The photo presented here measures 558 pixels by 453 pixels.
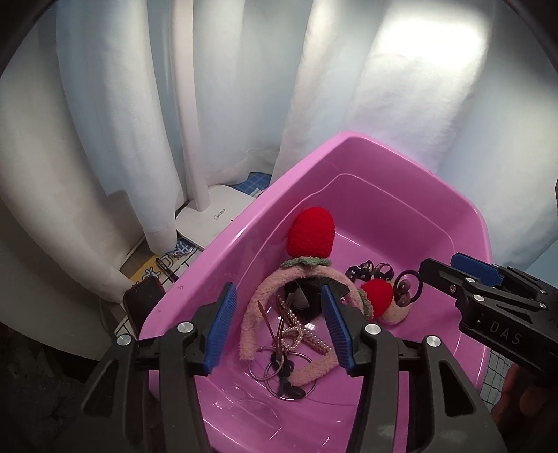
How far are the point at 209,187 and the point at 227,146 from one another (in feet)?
0.34

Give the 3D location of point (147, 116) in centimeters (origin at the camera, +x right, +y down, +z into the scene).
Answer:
(-13.9, -12.4, 16.9)

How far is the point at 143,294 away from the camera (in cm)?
27.7

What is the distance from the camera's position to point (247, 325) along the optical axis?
0.21 meters

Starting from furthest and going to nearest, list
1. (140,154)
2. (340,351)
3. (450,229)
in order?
(450,229) > (140,154) > (340,351)

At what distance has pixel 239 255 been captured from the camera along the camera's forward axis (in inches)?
6.05

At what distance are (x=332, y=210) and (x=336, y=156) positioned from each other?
0.12 meters

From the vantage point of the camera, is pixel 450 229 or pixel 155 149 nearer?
pixel 155 149

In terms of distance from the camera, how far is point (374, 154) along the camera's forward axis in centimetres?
26.1

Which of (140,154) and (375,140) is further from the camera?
(375,140)

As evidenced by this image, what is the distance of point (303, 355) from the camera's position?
254 mm

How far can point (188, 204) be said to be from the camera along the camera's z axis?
37.2 cm

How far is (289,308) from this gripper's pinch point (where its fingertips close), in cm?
16.3

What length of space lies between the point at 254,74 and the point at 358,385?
1.623 feet

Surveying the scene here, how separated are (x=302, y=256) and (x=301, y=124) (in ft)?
0.67

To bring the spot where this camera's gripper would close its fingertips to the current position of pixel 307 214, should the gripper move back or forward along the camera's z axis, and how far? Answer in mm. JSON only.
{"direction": "forward", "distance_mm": 102}

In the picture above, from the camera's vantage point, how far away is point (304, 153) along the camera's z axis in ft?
1.09

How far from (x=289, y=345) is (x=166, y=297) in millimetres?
193

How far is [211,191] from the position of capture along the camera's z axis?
1.300 ft

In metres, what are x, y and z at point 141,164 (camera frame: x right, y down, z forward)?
(-0.154, -0.078, 0.195)

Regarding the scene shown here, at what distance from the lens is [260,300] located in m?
0.22

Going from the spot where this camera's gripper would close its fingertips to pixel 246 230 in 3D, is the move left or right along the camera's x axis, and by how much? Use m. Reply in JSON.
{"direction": "left", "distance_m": 0.022}

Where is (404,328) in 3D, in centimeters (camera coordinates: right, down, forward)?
(19.1, 14.6, 26.3)

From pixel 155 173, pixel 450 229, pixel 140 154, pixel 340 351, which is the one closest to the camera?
pixel 340 351

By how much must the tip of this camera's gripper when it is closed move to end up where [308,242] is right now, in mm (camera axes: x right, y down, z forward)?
(31, -25, 97)

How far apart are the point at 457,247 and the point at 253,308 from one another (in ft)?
0.96

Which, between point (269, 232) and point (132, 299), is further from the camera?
point (132, 299)
